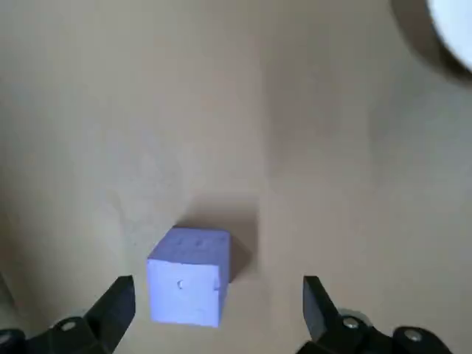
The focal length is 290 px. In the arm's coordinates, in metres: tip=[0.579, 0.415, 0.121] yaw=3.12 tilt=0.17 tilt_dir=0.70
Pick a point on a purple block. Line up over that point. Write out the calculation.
Purple block: pixel (189, 262)
Where the gripper would land: (244, 209)
Error right in the image: about -0.036 m
Error up in the image: about -0.025 m
Image right, in the arm's axes = (cos(yaw), sin(yaw)) = (cos(3.12), sin(3.12)) = (-1.000, 0.022)
Image up, in the arm's axes = (-sin(yaw), cos(yaw)) = (-0.022, -1.000)
Move = error right * image right + error up * image up = -0.036 * (-1.000, 0.022) + (-0.025) * (-0.022, -1.000) = (0.037, 0.024) m
Goal = tip + move = (0.579, 0.415) + (0.037, 0.024) = (0.616, 0.439) m
Length of the move = sqrt(0.037^2 + 0.024^2) = 0.044 m
Lined up to begin with (within 0.02 m)? 0.044 >= 0.02, so no
